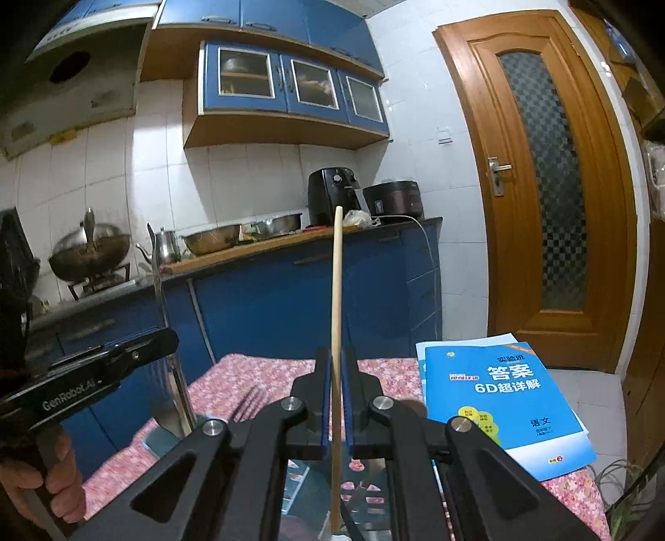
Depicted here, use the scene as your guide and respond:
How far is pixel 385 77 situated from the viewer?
117.4cm

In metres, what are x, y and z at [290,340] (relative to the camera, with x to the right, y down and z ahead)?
(-0.127, 0.151, 0.738)

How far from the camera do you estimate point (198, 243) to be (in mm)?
717

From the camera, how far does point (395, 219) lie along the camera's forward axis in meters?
1.181

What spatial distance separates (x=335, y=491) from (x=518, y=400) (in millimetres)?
269

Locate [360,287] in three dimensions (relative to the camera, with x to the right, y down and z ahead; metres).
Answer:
(0.099, -0.006, 0.927)

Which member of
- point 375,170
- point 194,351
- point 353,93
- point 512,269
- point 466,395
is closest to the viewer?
point 466,395

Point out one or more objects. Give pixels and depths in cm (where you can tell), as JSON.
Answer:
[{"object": "fork", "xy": [249, 401]}, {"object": "wooden chopstick", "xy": [336, 291]}, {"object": "blue workbook", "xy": [507, 403], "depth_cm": 23.5}]

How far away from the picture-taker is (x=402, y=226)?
3.437 ft

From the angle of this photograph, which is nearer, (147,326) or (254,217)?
(147,326)

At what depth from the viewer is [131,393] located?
429 millimetres

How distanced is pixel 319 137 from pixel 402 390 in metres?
1.317

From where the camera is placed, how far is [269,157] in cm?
115.7

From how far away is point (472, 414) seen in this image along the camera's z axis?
23.5cm

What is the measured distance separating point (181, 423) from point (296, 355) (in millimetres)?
593

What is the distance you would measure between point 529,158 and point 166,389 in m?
1.350

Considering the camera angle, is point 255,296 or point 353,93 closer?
point 255,296

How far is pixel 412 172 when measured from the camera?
1325mm
